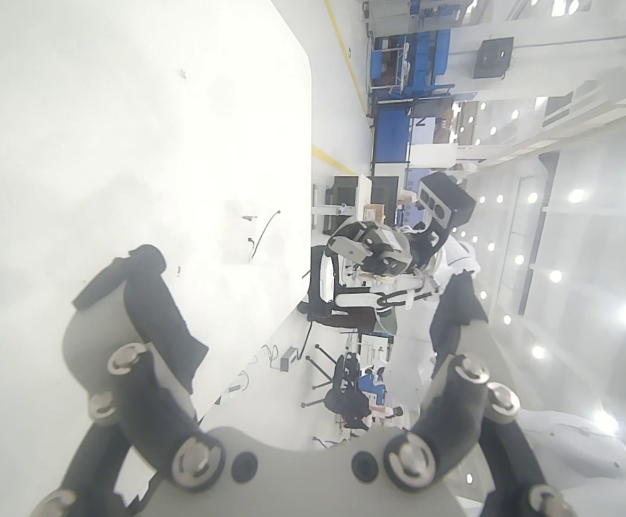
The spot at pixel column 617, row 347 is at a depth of 3.6 m.
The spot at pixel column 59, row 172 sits 0.2 m from the camera.
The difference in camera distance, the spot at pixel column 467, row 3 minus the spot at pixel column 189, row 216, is 4.0 m.
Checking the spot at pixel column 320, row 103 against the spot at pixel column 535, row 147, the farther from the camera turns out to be the spot at pixel column 535, row 147.
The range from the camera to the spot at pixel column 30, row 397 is 0.2 m.
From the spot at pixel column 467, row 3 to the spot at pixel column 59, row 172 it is 6.1 m.
